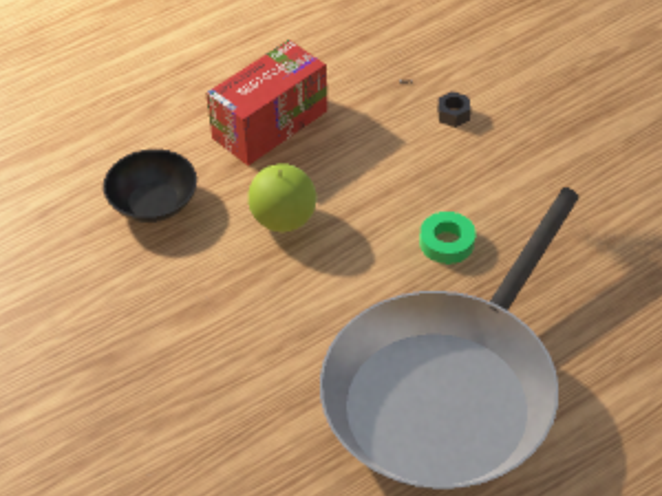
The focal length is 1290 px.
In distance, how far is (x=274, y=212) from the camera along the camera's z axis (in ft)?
4.731

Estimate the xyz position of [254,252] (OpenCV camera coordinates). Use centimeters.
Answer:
(-8.7, 0.5, 147.2)

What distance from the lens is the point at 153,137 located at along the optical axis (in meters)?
1.596

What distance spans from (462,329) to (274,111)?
1.183ft

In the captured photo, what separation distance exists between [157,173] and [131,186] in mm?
36

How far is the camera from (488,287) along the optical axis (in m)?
1.431

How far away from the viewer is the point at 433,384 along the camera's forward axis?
1.343 meters

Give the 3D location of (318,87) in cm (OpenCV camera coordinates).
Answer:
(-1.5, -19.5, 157.5)

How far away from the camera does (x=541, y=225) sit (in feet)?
4.604

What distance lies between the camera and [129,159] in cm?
153.1

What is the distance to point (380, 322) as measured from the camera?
1367mm

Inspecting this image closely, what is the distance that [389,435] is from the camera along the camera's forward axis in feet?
4.279
